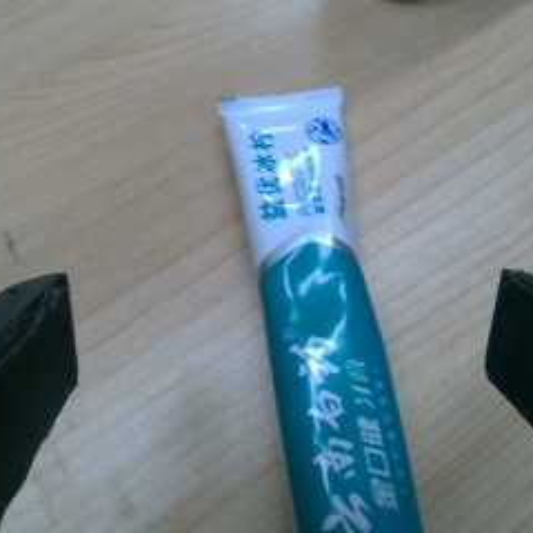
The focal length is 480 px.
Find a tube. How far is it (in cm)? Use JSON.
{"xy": [323, 334], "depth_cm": 13.4}
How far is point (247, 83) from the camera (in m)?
0.19
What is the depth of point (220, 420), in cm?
14.9
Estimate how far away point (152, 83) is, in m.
0.20
